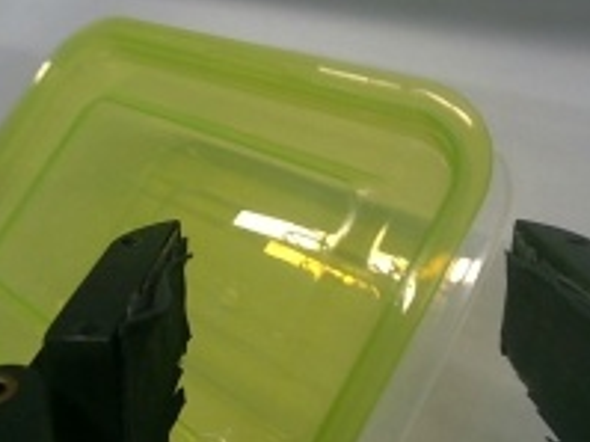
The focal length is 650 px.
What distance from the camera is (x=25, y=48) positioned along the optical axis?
0.317 metres

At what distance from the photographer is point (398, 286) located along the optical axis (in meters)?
0.172

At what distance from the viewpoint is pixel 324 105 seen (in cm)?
21.3

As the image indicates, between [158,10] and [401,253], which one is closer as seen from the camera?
[401,253]

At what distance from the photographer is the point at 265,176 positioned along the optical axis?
0.700 feet

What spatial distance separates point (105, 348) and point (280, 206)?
0.453 feet

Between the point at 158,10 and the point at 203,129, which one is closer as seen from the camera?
the point at 203,129

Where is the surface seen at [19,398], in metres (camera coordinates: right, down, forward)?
(-0.029, 0.019, 0.067)

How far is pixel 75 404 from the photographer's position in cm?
7.1

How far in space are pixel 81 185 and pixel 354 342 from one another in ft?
0.435

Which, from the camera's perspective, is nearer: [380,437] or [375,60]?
[380,437]

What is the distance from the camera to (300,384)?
17.7 cm

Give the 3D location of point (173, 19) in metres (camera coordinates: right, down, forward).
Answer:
(-0.052, -0.086, 0.275)

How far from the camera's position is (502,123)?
18.4cm

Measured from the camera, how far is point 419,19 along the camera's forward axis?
21.5cm

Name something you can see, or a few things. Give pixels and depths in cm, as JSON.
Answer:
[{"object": "container", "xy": [232, 280], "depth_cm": 20.1}]

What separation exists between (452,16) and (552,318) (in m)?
0.152

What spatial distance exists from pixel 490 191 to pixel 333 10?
9.7cm
